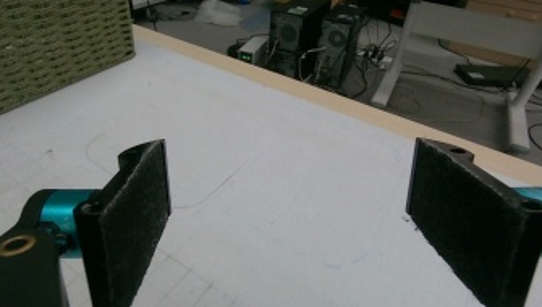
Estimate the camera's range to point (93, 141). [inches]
about 13.6 in
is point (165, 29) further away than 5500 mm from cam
nope
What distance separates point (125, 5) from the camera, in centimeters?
about 44.8 cm
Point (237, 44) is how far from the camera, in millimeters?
about 2163 mm
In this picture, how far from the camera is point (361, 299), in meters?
about 0.246 m
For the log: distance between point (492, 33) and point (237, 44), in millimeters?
about 1329 mm
